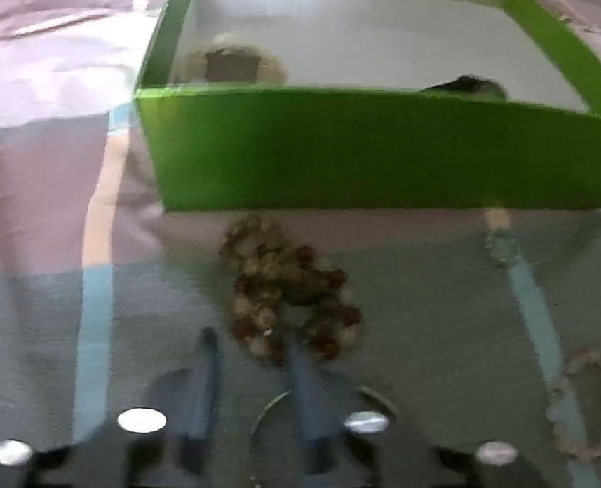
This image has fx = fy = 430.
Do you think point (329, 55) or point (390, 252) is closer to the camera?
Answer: Point (390, 252)
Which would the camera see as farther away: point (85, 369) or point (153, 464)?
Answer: Point (85, 369)
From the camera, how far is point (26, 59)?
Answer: ~292 millimetres
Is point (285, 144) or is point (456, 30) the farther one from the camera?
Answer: Point (456, 30)
